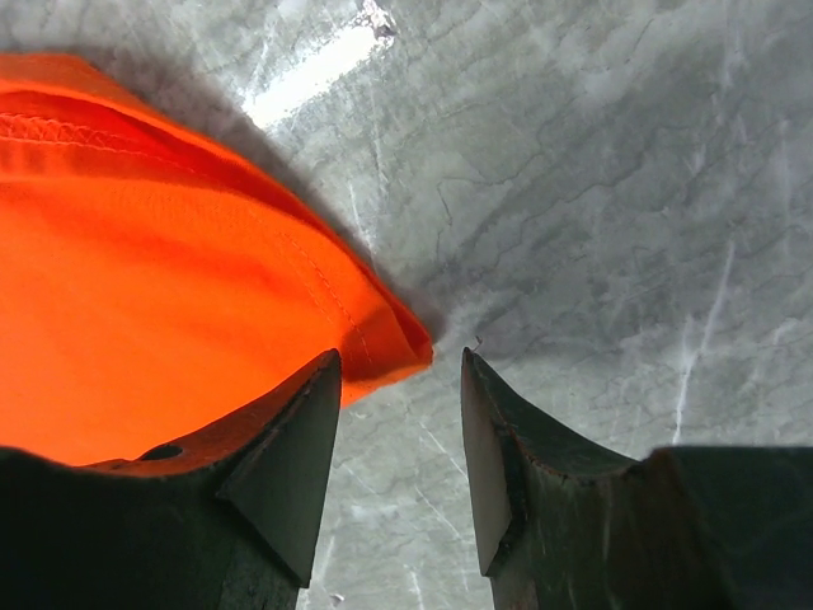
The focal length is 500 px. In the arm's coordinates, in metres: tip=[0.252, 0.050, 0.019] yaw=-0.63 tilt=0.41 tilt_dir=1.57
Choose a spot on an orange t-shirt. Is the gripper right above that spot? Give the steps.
Orange t-shirt: pixel (170, 282)
Going straight down, the gripper lands at: (402, 357)
Error right in the picture ≈ -0.075 m
Error up in the picture ≈ 0.017 m
Picture right, in the arm's axes = (cos(yaw), sin(yaw)) = (cos(-0.63), sin(-0.63)) = (0.808, -0.589)
Picture up, in the arm's axes = (-sin(yaw), cos(yaw)) = (0.589, 0.808)
Move = error right * picture right + error up * picture up = -0.075 * (0.808, -0.589) + 0.017 * (0.589, 0.808) = (-0.051, 0.058) m
Target = tip + move = (0.252, 0.050) + (-0.051, 0.058) = (0.201, 0.108) m
Length of the move = sqrt((-0.051)^2 + 0.058^2) = 0.077 m
Lined up (within 0.02 m)? 0.077 >= 0.02, so no
